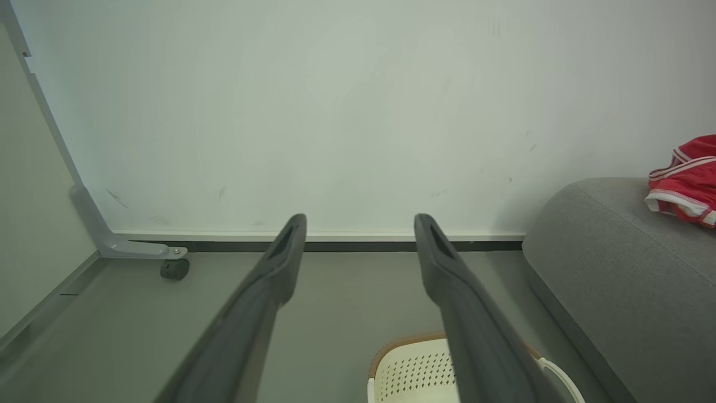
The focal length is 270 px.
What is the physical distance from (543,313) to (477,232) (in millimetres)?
265

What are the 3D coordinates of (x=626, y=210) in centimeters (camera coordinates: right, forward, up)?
(50.1, 48.5, 0.9)

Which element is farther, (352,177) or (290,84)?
(352,177)

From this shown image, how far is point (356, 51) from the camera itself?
0.53 m

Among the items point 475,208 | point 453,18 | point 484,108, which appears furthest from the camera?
point 475,208

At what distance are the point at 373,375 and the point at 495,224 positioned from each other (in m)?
0.59

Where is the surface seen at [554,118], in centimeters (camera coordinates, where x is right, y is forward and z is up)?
(47.1, 63.5, 23.3)

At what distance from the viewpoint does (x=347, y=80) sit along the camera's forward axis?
0.56 meters

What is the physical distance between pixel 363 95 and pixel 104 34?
1.670 ft

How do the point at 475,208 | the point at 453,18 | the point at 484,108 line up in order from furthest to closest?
the point at 475,208
the point at 484,108
the point at 453,18

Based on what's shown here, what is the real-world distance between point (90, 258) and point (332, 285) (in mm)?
573

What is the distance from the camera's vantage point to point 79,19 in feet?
1.48

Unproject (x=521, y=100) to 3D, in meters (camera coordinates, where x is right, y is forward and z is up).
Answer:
(0.371, 0.607, 0.263)

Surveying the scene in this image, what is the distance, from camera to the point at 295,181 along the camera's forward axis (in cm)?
66.7

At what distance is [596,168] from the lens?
0.72m

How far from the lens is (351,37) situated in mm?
516

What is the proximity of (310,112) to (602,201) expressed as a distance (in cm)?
62.8

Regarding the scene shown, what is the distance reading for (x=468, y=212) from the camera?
766 mm

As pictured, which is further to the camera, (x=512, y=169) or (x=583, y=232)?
(x=512, y=169)

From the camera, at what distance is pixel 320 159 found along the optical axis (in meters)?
0.64

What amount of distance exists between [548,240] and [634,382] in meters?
0.29

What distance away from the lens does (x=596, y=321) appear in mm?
488

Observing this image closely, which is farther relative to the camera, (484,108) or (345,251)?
(345,251)
